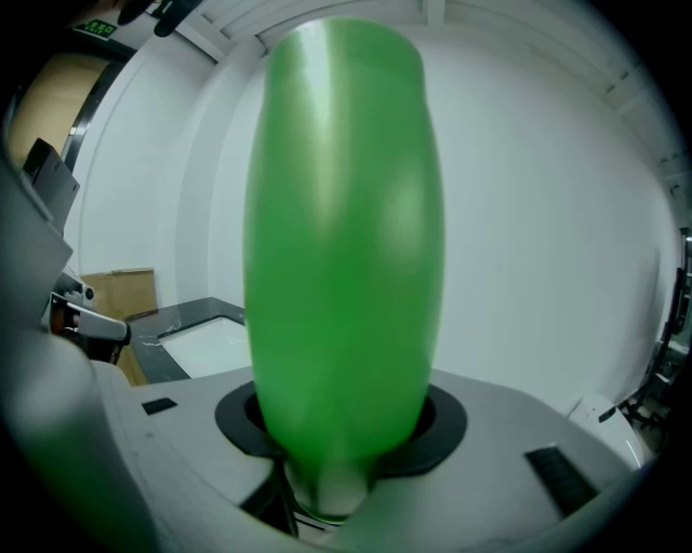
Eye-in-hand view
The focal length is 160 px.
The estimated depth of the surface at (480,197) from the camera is 407 mm.
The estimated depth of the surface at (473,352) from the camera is 452 mm.
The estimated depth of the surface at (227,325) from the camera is 577 mm.
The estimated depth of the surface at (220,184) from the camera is 702 mm.
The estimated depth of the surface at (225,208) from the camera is 701 mm.
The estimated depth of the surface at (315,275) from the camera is 39 mm.
